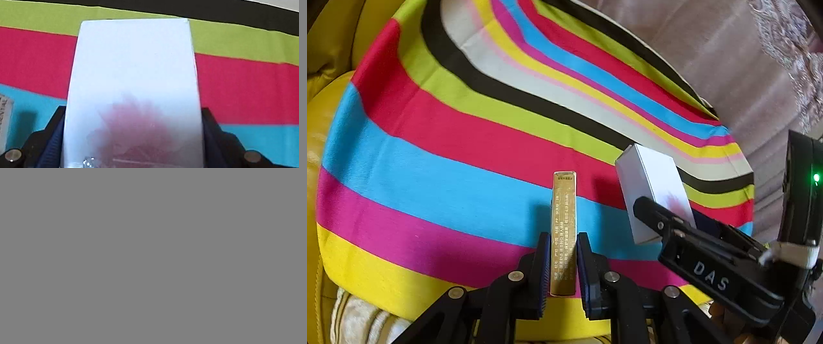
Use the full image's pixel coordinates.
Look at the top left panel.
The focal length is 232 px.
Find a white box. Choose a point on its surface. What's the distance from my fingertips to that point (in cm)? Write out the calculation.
Where the fingertips would meet: pixel (135, 113), depth ≈ 12.9 cm
White box: pixel (133, 100), depth ≈ 10.2 cm
Ahead = object depth - fingertip depth = 10.2 - 12.9 = -2.7 cm
Right of the fingertips ≈ -0.1 cm
Down from the fingertips ≈ -1.4 cm
Straight-line distance = sqrt(ahead^2 + right^2 + down^2) = sqrt((-2.7)^2 + (-0.1)^2 + (-1.4)^2) = 3.0 cm
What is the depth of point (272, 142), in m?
0.16
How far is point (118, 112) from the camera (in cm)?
10.0
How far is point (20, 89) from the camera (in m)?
0.19
